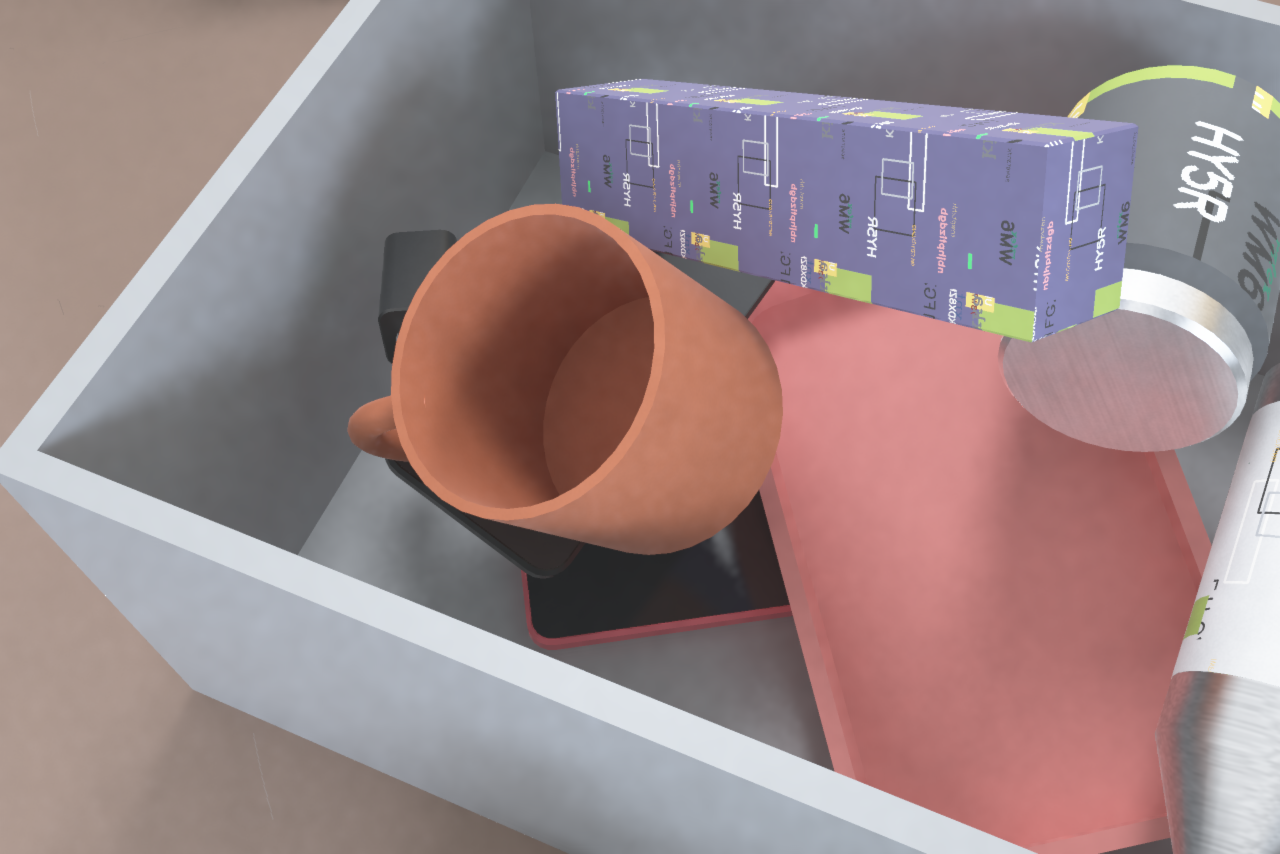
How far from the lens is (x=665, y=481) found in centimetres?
33.6

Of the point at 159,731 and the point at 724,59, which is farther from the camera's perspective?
the point at 724,59

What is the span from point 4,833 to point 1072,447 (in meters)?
0.40

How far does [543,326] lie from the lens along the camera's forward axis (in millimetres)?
401

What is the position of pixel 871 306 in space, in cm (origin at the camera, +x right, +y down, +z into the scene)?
(8.8, -4.6, 48.1)

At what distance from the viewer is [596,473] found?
0.32 metres

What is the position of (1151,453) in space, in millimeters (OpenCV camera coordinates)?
(170, 9, 420)

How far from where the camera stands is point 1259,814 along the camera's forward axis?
33.1 cm

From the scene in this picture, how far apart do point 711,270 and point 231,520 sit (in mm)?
190

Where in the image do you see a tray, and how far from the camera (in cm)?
[974, 579], 44.3 cm

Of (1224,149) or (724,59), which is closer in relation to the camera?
(1224,149)

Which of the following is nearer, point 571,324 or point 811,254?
point 811,254

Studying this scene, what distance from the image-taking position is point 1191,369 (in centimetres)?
34.9

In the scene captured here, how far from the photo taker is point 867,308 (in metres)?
0.48

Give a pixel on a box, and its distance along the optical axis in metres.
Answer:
[864, 196], 0.328 metres

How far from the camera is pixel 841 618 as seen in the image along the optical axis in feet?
1.49

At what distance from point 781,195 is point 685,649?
0.632ft

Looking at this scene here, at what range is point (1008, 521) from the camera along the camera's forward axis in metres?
0.45

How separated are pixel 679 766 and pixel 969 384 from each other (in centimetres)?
22.3
